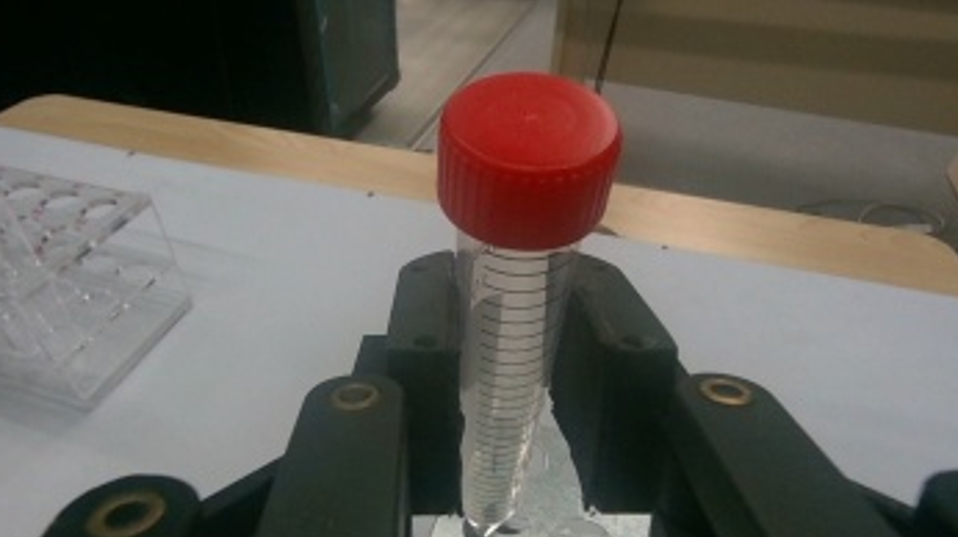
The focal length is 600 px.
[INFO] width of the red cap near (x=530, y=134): 1.8 centimetres.
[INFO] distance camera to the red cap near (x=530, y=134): 6.0 centimetres.
